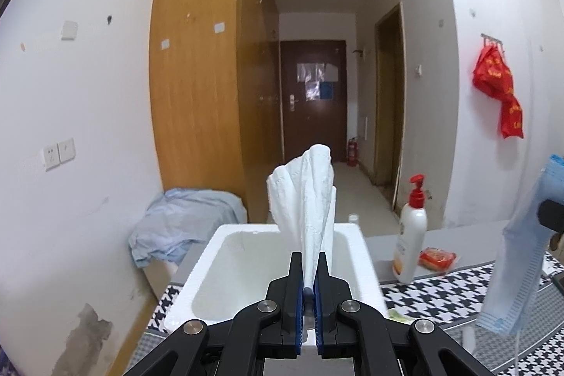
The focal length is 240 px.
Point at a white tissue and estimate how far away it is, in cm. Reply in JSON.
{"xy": [302, 190], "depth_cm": 14.3}
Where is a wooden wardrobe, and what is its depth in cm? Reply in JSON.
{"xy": [213, 55], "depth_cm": 109.8}
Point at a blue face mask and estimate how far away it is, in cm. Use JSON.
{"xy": [496, 316], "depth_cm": 11.7}
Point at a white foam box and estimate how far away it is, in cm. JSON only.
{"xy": [242, 259], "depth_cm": 30.0}
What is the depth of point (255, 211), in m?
1.69
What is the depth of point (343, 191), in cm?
279.5
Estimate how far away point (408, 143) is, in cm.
191.9
